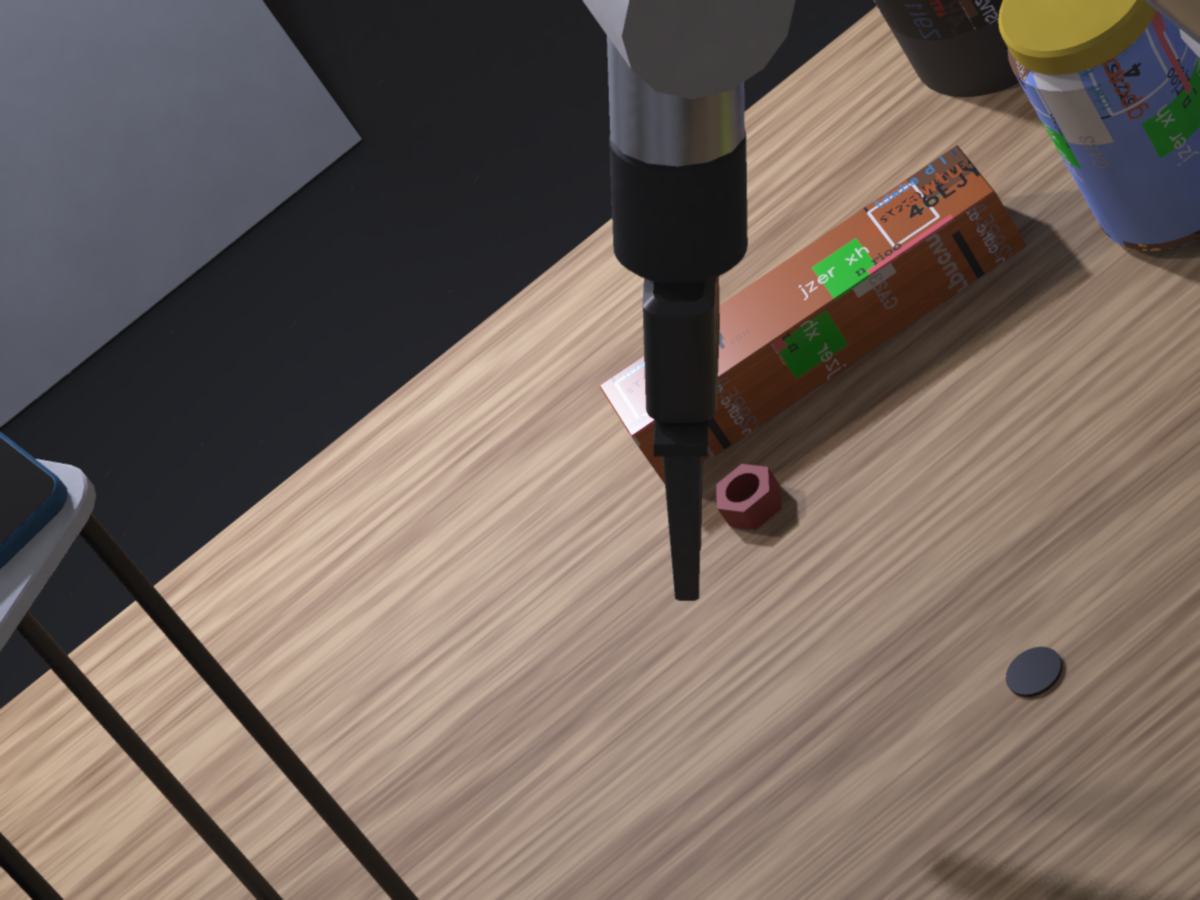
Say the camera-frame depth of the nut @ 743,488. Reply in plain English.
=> Its depth is about 6 ft.
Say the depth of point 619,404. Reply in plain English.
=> Its depth is about 7 ft.
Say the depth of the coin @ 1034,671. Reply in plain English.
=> Its depth is about 6 ft.
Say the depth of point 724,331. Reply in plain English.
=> Its depth is about 7 ft.
